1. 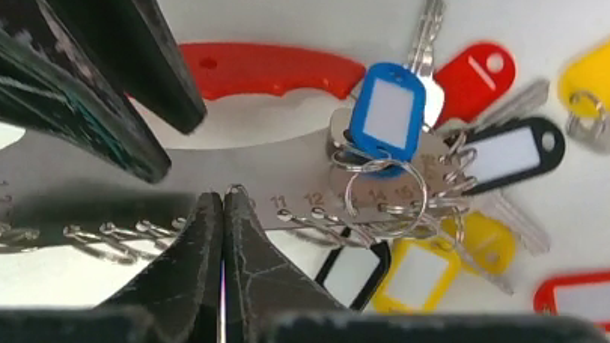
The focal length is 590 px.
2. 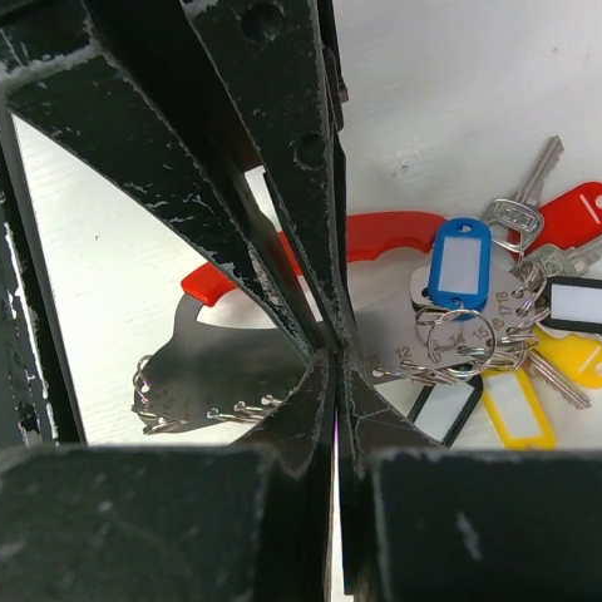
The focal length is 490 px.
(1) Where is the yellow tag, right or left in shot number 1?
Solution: Right
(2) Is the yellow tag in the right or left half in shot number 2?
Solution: Right
